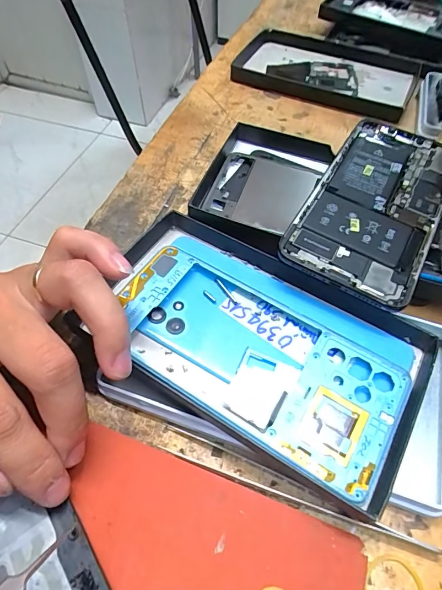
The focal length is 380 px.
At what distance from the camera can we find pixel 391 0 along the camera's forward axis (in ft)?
1.219

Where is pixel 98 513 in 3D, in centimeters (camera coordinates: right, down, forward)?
(-5.6, 10.0, 17.2)

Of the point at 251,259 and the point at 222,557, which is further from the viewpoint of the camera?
the point at 251,259

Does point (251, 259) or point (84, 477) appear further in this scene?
point (251, 259)

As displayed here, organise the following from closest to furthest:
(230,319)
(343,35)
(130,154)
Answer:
(230,319), (343,35), (130,154)

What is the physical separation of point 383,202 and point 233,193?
97 millimetres

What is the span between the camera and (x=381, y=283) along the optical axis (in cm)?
20.2

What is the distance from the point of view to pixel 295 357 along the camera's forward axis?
7.92 inches

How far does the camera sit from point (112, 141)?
142.3cm

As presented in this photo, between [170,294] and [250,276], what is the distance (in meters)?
0.050

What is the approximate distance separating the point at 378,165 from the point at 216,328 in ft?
0.503

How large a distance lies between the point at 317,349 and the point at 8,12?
5.220ft

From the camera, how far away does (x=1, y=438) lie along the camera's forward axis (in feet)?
0.475

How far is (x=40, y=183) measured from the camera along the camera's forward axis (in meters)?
1.281

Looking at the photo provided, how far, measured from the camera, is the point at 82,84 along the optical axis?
1.405 metres

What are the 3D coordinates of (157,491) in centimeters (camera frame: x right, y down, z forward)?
(-3.0, 9.2, 17.7)

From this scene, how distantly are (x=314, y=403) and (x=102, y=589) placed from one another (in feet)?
0.386

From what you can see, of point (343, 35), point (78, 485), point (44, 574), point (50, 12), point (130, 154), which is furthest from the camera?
point (130, 154)

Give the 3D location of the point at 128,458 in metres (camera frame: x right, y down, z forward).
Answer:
(-0.045, 0.080, 0.185)

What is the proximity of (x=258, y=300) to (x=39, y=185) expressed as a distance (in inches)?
50.88

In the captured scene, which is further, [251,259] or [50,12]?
[50,12]

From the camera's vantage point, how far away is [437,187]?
0.794 feet

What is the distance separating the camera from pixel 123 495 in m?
0.176
